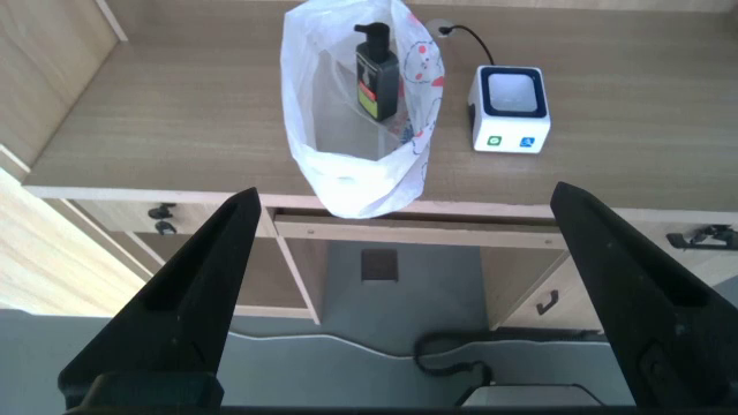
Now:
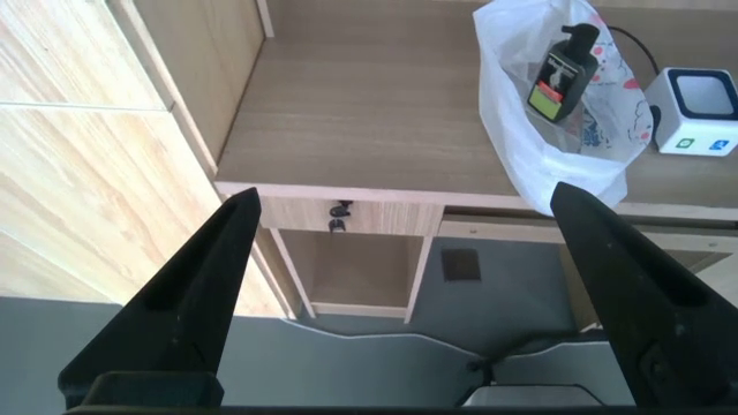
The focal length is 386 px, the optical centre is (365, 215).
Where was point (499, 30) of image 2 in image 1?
[328, 29]
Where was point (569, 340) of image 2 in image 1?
[481, 339]
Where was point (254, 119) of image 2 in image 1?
[82, 122]
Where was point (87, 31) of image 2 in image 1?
out of view
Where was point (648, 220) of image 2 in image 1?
[478, 218]
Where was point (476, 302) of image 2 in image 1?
[391, 302]
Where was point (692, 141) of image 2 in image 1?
[500, 138]
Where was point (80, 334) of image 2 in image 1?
out of view
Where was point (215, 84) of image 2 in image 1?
[22, 88]
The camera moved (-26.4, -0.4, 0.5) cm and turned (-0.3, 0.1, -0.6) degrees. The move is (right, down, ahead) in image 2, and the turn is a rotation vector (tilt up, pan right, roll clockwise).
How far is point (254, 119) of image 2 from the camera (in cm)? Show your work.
Same point in image 1: (82, 122)
Lens distortion: small
Corrected for the turn = (82, 122) rotated by (0.3, -0.1, 0.6) degrees = (82, 117)
Shift in x = 82 - 254 = -172 px
Pixels from centre = 82 - 365 = -283 px
Depth = (focal length * move right - pixels from centre * move ahead) / shift = (386 * (-26.4) - (-283) * 0.5) / (-172) = (-10190.4 - (-141.5)) / (-172) = -10048.9 / (-172) = 58.4 cm
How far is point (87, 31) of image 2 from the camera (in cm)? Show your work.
Same point in image 1: out of view, so can't triangulate
Depth by eye: about 35.4 cm
